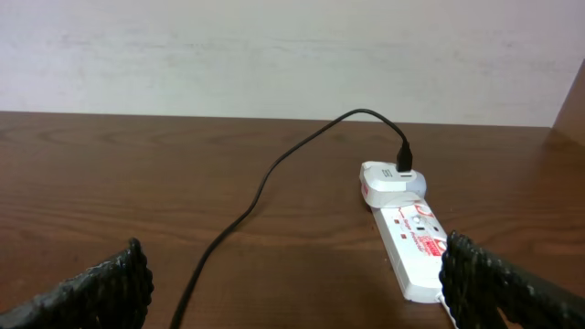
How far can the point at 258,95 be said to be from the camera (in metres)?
0.596

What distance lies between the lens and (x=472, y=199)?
400mm

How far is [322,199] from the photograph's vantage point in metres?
0.392

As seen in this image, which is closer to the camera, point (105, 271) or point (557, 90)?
point (105, 271)

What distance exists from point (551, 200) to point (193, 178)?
500mm

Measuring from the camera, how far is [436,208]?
1.249 feet

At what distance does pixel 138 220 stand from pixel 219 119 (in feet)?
1.021

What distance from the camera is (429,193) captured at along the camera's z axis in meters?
0.410

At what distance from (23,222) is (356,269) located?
38.7 cm

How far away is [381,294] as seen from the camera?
0.894 ft

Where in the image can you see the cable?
(241, 217)

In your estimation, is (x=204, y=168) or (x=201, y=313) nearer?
(x=201, y=313)

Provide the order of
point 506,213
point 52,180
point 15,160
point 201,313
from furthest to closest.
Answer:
point 15,160, point 52,180, point 506,213, point 201,313

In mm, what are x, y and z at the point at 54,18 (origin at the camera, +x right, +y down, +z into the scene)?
(-420, -257, 524)

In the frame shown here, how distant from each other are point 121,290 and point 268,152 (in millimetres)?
423

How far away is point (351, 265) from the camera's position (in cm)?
30.1

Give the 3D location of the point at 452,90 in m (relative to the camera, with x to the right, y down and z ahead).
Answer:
(0.326, -0.144, 0.588)

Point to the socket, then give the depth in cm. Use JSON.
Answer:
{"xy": [411, 238], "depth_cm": 30.0}

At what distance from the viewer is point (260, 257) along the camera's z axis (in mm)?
309
